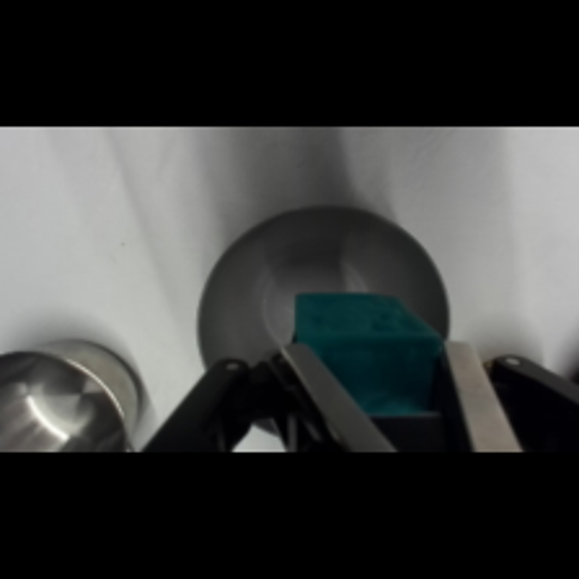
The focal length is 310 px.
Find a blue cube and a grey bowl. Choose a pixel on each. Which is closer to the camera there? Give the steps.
Blue cube: pixel (365, 352), depth ≈ 11.5 cm
Grey bowl: pixel (239, 290), depth ≈ 24.9 cm
Depths: 11.5 < 24.9
Closer: blue cube
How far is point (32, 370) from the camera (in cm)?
27.6
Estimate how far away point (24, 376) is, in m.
0.273
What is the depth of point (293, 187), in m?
0.251
